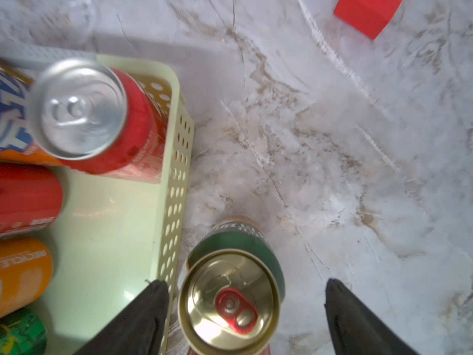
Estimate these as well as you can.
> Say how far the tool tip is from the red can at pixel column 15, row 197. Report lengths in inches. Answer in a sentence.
I estimate 8.4 inches.
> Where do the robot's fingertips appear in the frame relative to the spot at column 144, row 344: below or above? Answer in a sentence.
The robot's fingertips appear above the spot at column 144, row 344 in the frame.
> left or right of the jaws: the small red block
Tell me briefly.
Should be right.
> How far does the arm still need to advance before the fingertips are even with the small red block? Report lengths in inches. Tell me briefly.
8.2 inches.
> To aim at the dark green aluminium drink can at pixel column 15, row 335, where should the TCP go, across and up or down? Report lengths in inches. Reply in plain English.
8.3 inches to the left and 4.5 inches down, then it's aligned.
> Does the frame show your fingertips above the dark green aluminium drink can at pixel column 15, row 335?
Yes.
